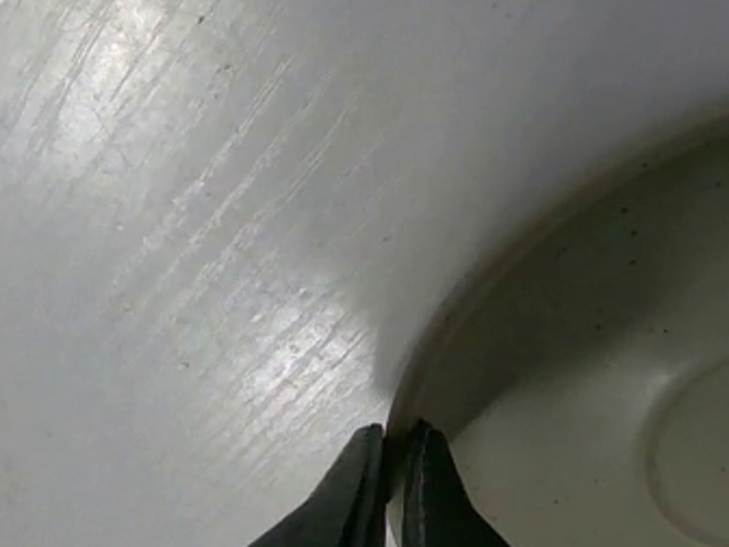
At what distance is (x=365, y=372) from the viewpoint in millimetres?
155

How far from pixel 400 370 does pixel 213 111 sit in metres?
0.055

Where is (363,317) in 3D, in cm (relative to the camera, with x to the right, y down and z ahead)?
(0.0, 0.8, 15.0)

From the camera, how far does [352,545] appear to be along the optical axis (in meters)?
0.093

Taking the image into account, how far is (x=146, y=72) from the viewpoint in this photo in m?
0.132

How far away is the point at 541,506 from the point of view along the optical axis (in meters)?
0.159

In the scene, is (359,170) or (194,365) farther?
(194,365)

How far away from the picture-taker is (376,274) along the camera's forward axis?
145 millimetres

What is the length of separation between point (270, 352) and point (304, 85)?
0.049m

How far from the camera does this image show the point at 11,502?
0.180 m

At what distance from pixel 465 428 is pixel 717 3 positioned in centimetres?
8.0

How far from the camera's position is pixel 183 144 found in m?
0.137

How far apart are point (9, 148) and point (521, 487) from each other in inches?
4.17

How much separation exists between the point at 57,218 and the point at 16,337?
27 millimetres

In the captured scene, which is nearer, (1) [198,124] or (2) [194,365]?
(1) [198,124]

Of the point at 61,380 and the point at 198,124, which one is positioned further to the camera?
the point at 61,380

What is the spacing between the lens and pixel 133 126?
137 millimetres

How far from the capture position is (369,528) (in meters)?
0.104

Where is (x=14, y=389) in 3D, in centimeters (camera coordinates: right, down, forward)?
(-6.6, 2.2, 16.5)

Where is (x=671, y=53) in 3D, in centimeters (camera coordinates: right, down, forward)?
(4.4, -3.2, 12.3)

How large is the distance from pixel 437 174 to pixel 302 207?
0.074ft
